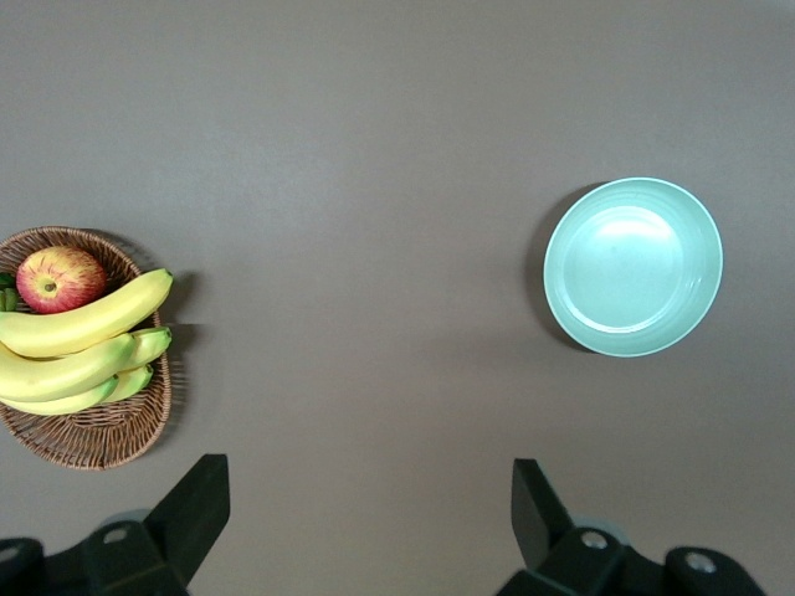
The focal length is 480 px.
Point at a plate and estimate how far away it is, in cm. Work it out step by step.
Location: (634, 267)
Edges: (543, 267), (723, 267)
Size in pixels = 723 − 543 = 180 px
Real size ≈ 19.8 cm
Depth = focal length × real size / size in pixels = 480 × 19.8 / 180 = 52.8 cm
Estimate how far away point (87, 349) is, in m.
0.474
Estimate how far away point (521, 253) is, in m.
0.547
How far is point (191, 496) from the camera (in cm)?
12.3
